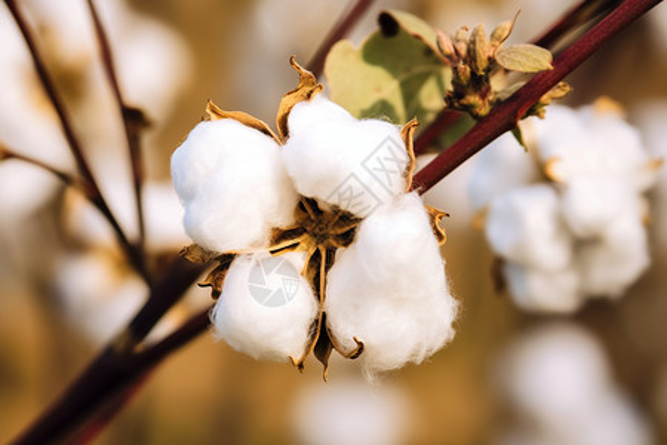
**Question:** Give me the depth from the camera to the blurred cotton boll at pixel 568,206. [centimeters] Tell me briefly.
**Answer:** About 34.5 cm.

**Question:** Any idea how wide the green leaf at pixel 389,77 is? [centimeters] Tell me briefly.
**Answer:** Just about 3.6 cm.

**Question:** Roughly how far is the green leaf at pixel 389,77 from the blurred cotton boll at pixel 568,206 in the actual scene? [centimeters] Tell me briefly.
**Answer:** My estimate is 7.7 cm.

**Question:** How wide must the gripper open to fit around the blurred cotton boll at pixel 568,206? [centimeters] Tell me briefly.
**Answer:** 6.7 cm, roughly.

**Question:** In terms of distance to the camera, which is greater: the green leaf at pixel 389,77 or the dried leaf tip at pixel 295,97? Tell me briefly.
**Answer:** The green leaf is more distant.

